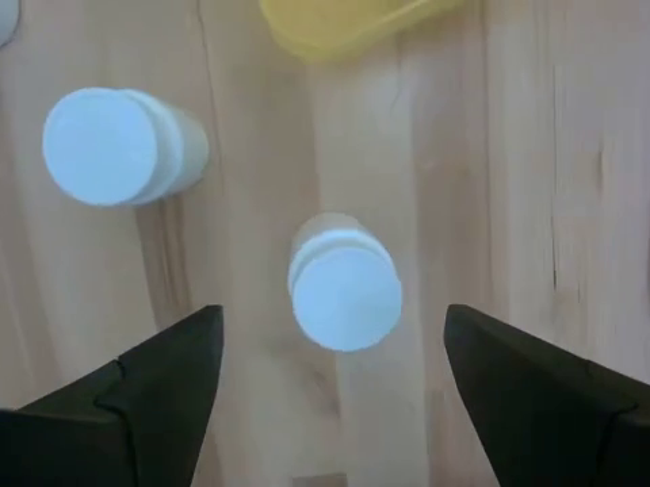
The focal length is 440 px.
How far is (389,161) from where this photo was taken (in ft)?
0.669

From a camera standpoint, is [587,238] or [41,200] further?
[587,238]

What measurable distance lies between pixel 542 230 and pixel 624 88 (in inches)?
2.82

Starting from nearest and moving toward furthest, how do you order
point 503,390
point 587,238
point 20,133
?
1. point 503,390
2. point 20,133
3. point 587,238

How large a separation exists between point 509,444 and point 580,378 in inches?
0.83

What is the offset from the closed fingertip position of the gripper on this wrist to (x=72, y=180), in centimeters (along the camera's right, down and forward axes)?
(-8.0, -3.8, 1.8)

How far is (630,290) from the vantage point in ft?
0.732

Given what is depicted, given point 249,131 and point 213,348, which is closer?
point 213,348

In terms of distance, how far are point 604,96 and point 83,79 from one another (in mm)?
235

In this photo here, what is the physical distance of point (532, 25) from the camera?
19.7cm

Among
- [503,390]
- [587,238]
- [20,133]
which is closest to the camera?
[503,390]

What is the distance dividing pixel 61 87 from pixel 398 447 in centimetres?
24.0

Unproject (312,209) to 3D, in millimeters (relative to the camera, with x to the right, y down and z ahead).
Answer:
(-6, -16, 206)

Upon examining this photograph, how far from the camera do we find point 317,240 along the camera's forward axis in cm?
15.6

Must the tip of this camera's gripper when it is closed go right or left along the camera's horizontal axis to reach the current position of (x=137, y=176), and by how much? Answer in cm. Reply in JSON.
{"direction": "left", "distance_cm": 6.0}

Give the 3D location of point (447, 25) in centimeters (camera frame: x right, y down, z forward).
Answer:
(5.3, -9.6, 19.5)

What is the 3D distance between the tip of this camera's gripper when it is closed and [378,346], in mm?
118

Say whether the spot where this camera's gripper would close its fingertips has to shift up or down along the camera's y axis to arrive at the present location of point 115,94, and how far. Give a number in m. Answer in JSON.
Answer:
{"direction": "up", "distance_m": 0.063}

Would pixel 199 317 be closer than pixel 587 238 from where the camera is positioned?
Yes

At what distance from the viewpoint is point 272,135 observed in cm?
19.8

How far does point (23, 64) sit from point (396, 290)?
18.8 cm

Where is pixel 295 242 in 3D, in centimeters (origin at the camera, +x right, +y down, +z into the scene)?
(-1.4, 0.0, 20.1)

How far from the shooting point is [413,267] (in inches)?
8.42

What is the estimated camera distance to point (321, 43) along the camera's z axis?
0.631 ft

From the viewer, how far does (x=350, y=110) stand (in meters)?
0.199

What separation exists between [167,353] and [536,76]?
199mm

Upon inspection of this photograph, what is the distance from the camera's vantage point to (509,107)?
0.203 meters
